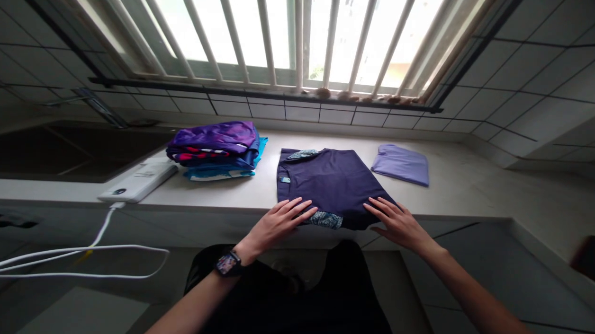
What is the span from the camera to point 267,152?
0.637 m

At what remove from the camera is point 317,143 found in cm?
69.2

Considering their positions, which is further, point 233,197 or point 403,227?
point 233,197

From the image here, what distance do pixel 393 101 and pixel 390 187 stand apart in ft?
1.519

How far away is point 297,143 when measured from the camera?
699 mm

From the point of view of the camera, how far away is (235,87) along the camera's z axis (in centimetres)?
62.7

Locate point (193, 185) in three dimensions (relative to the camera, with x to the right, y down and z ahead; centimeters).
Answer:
(-26.3, 6.5, 42.9)

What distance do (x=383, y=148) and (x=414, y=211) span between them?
1.094 ft

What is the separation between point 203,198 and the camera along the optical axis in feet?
1.308

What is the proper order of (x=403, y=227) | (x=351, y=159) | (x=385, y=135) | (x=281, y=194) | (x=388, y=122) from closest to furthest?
(x=403, y=227)
(x=281, y=194)
(x=351, y=159)
(x=388, y=122)
(x=385, y=135)

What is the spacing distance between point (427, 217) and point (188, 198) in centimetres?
61.6

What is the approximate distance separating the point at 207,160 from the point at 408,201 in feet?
1.810

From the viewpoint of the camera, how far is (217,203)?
38.8 centimetres

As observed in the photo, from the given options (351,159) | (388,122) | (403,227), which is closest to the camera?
(403,227)

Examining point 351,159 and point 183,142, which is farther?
point 351,159

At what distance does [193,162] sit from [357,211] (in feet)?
1.421

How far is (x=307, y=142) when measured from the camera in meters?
0.710

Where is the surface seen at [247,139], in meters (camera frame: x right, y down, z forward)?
(-0.133, -0.100, 0.442)

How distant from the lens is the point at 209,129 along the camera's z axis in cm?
48.9

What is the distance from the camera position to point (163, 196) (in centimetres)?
40.9

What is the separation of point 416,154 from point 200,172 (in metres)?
0.731

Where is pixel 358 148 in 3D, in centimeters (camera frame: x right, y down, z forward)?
(26.1, -10.3, 60.3)

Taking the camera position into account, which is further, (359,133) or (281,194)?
(359,133)
